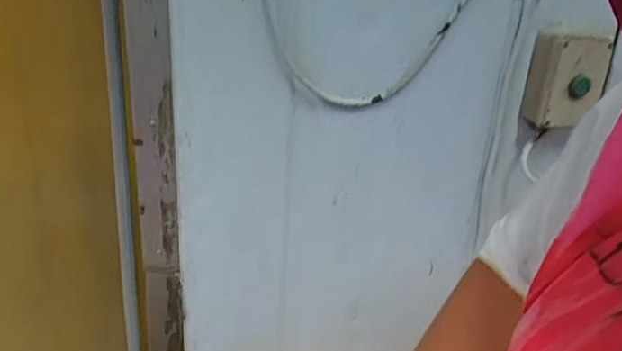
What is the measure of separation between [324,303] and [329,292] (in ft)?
0.072

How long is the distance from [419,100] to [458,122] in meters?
0.082

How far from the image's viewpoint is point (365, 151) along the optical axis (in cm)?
76.0

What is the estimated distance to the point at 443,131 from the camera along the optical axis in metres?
0.785

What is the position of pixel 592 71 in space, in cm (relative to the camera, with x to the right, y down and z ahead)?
(36.4, -13.4, 72.9)

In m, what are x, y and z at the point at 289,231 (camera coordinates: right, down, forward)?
(-0.031, 0.081, 0.808)

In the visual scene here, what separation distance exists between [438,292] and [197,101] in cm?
50.9

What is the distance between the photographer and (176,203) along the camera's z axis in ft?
2.413

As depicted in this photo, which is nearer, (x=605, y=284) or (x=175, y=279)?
(x=605, y=284)

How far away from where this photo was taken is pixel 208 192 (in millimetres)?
760

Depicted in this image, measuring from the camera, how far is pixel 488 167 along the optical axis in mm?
842

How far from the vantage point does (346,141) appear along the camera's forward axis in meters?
0.737

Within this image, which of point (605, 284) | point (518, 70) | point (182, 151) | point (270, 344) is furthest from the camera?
point (270, 344)

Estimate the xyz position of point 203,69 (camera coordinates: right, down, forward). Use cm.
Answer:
(-11.0, -10.8, 57.2)

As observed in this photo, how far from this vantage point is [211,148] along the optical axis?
2.396 ft

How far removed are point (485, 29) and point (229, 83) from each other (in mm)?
341

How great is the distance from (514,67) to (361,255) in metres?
0.348

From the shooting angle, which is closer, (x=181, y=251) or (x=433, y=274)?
(x=181, y=251)

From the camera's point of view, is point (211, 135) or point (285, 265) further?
point (285, 265)

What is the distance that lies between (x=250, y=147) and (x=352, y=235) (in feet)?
0.676

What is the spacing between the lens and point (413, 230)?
0.865m

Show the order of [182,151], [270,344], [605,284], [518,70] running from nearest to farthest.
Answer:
[605,284]
[182,151]
[518,70]
[270,344]

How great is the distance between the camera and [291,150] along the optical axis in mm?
729
